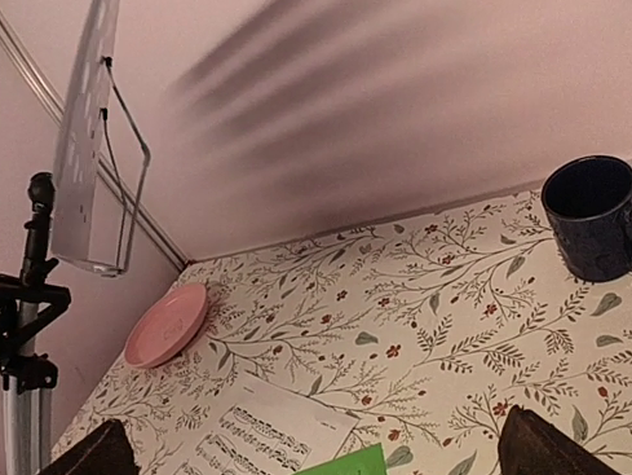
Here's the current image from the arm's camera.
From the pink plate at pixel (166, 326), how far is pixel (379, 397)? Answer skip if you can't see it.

About 20 inches

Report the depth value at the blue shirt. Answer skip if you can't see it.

skip

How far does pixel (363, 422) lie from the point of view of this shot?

About 15 inches

